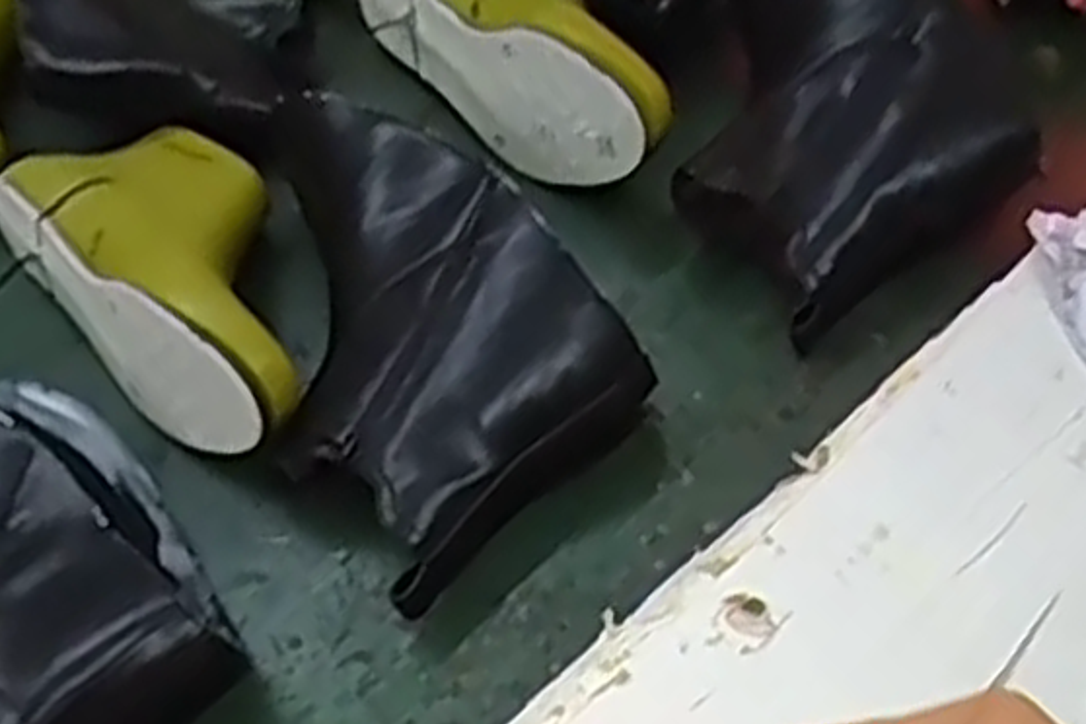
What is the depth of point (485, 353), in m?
0.576
